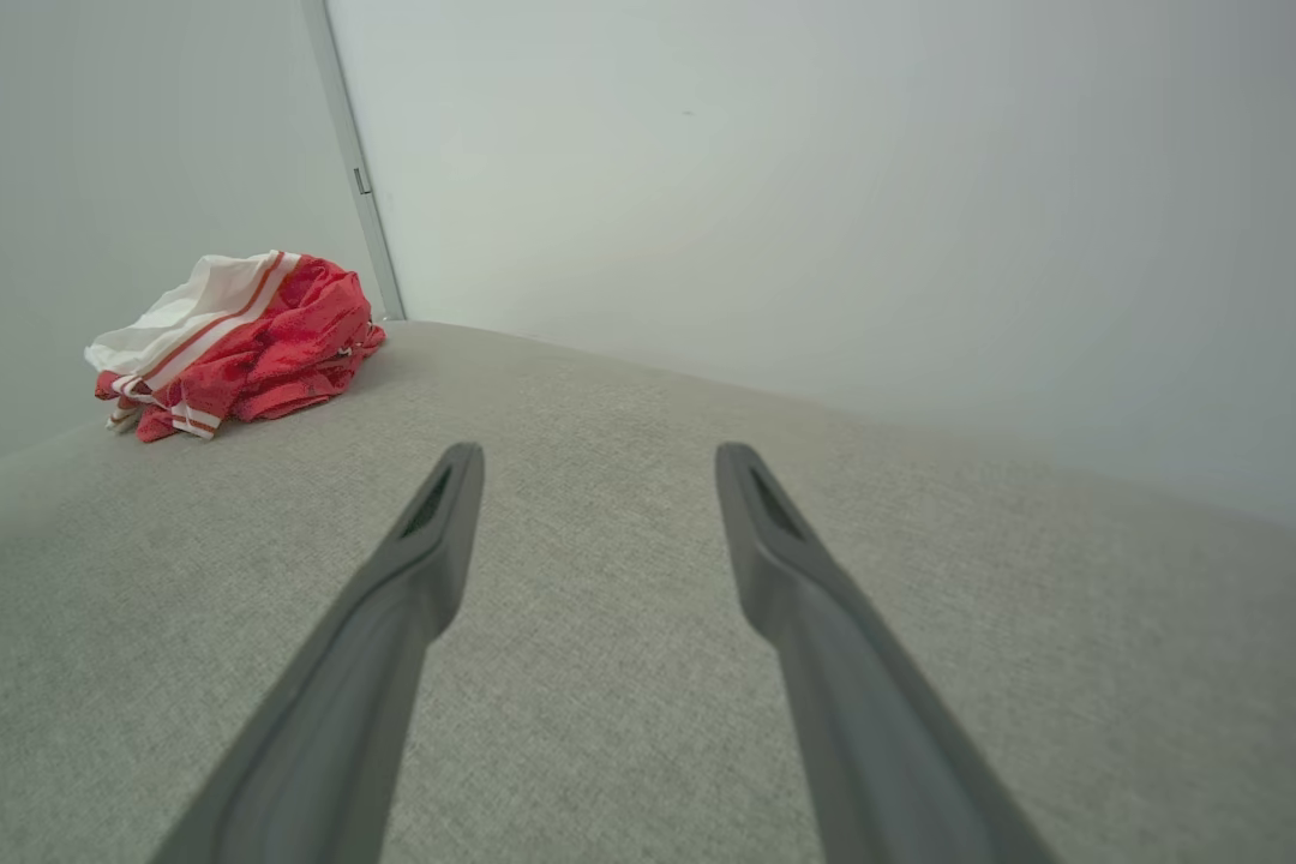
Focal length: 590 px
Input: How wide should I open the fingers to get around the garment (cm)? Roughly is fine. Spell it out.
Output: eleven centimetres
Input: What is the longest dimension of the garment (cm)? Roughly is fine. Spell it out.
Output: eighteen centimetres
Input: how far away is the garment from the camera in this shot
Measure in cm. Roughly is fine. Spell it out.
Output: thirty-nine centimetres
